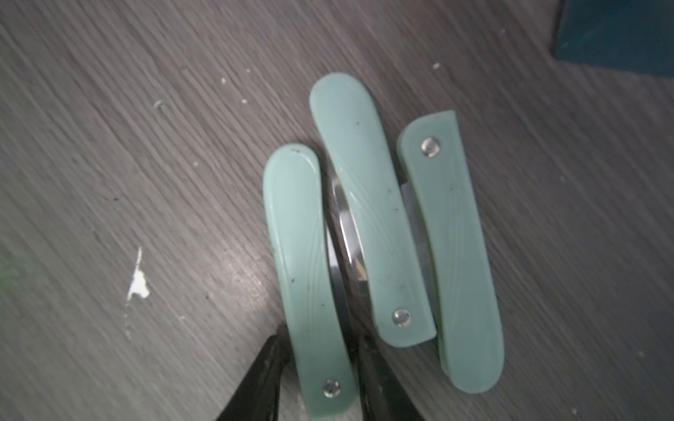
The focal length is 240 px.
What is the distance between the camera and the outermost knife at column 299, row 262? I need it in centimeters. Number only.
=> 8.2
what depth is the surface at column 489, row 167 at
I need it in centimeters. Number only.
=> 9.1
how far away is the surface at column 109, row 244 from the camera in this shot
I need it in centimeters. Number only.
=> 9.7
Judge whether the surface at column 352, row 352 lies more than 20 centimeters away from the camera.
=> No
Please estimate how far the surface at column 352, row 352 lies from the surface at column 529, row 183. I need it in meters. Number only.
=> 0.092
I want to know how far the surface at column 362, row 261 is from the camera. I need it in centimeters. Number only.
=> 8.8
